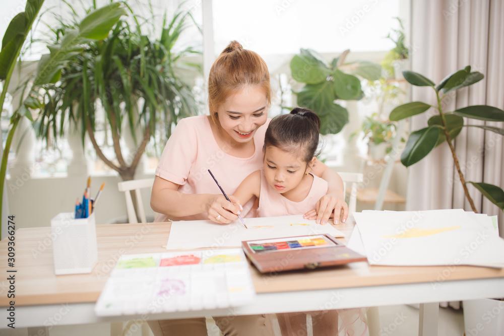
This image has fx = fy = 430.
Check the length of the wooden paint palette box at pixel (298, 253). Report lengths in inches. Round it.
9 inches
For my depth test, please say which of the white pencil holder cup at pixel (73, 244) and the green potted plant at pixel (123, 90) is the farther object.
The green potted plant
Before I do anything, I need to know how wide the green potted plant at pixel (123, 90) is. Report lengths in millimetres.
824 millimetres
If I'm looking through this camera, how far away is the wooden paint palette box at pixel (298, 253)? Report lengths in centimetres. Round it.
83 centimetres
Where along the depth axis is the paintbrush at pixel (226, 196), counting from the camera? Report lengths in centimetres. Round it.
109 centimetres
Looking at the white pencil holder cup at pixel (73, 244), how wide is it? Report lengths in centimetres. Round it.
8 centimetres
